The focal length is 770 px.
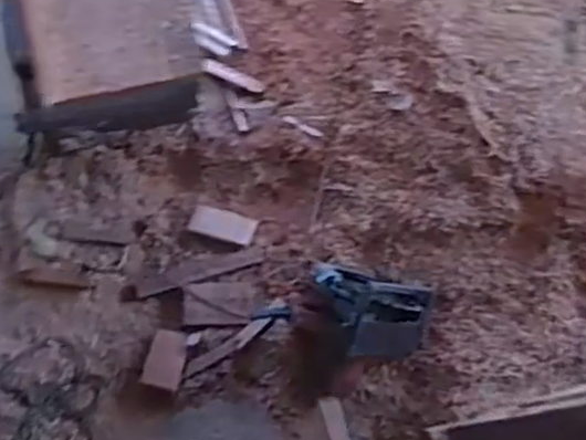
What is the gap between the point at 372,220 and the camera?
1.52 m

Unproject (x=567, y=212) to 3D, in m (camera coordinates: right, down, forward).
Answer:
(0.517, -0.014, 1.456)

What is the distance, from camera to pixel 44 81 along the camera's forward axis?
3.814 ft

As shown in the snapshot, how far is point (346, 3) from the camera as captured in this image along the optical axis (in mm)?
1601

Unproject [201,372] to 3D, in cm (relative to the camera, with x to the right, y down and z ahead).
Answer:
(-17.8, 29.6, 150.4)

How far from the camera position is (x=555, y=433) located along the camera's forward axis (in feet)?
3.41

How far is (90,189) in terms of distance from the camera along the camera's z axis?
167.4cm

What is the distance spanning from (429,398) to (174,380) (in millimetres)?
490

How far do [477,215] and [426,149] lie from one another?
0.16m

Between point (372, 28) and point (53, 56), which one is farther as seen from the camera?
point (372, 28)

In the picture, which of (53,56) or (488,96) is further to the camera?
(488,96)

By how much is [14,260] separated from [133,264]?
260 mm

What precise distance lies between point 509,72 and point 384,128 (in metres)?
0.26

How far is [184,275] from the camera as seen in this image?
159.3cm

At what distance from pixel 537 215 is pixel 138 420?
2.812ft

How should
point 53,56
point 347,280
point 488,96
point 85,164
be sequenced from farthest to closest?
point 85,164, point 488,96, point 347,280, point 53,56

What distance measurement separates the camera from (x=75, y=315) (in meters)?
1.58

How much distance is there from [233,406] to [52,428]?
0.35 m

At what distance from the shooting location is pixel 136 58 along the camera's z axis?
1222 millimetres

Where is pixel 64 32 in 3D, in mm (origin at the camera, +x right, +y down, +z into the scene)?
(-356, -292, 1200)

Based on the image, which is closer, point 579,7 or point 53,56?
point 53,56

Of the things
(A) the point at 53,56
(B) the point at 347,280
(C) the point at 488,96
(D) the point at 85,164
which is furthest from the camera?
(D) the point at 85,164

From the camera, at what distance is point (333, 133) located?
1.55 m
